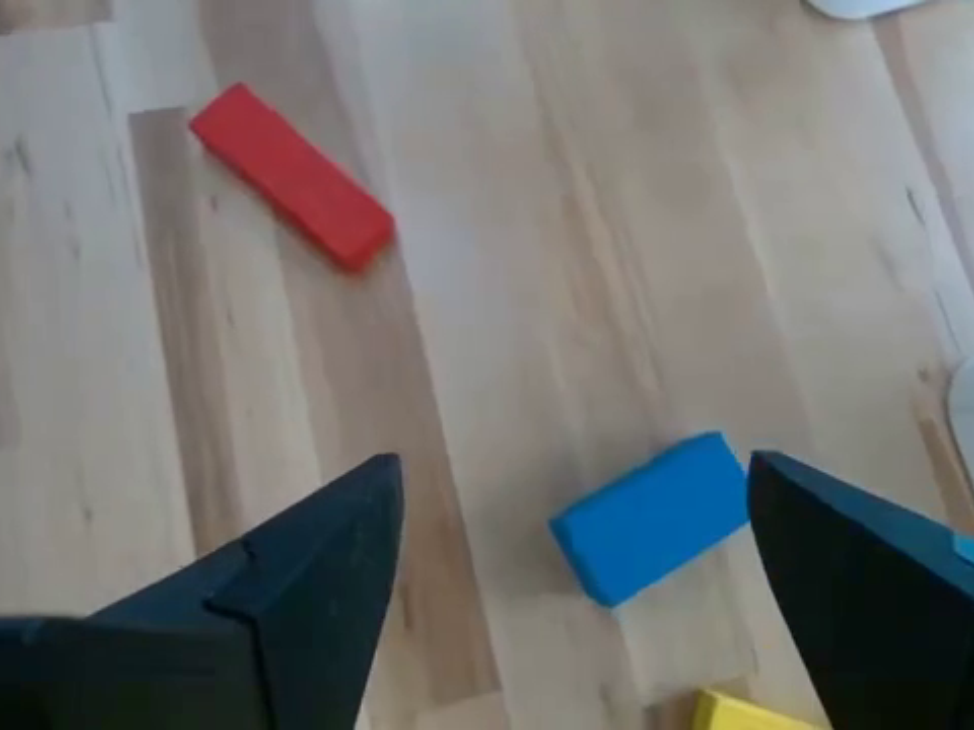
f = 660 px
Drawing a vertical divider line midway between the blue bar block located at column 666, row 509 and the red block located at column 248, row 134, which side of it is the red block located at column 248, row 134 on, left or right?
left
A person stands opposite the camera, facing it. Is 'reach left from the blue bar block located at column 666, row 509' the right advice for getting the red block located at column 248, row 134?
no
